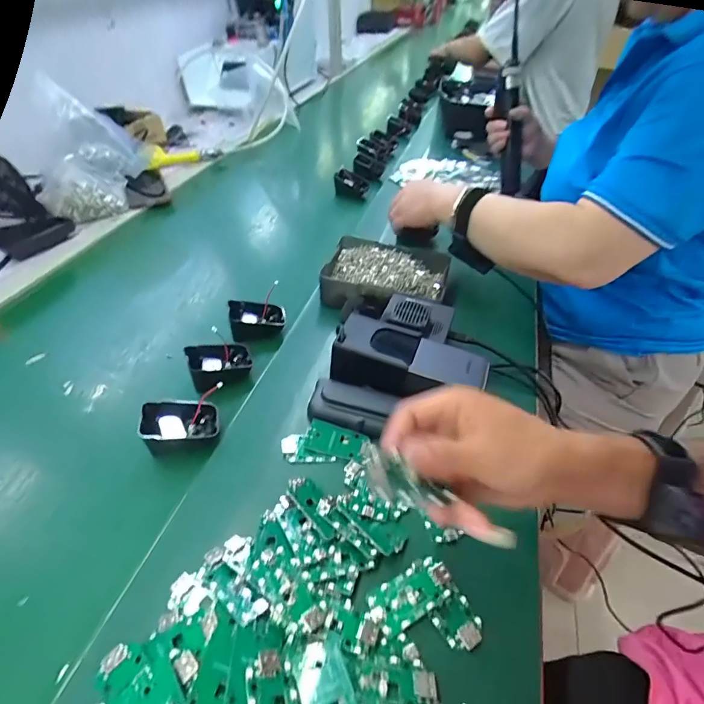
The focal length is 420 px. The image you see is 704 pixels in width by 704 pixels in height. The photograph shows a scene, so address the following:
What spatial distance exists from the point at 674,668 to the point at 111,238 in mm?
1001

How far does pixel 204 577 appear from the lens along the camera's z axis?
0.314 m

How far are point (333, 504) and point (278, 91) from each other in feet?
3.705

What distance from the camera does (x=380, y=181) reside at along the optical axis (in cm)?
91.3

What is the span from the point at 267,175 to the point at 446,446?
1097 mm

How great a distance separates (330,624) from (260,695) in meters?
0.059

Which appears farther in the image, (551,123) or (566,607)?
(551,123)

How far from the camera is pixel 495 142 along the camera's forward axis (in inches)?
29.23

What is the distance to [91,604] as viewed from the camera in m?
0.435

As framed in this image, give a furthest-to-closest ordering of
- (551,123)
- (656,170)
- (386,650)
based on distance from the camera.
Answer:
(551,123), (656,170), (386,650)

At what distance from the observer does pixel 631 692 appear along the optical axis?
39.9 centimetres

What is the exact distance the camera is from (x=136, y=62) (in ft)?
3.835

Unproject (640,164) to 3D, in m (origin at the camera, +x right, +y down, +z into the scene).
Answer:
(0.310, -0.201, 0.456)

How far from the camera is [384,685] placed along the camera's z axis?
10.57 inches

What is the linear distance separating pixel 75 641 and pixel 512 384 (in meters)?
0.516

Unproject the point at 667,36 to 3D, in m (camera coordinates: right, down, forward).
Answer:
(0.392, -0.392, 0.527)

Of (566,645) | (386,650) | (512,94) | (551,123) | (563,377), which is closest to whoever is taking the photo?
(386,650)

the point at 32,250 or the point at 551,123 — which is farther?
the point at 551,123

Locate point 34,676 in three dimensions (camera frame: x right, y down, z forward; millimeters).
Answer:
(-290, 296, 388)

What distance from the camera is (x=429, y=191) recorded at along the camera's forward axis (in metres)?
0.558

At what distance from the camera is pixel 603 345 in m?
0.635

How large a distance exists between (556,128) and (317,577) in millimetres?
1592
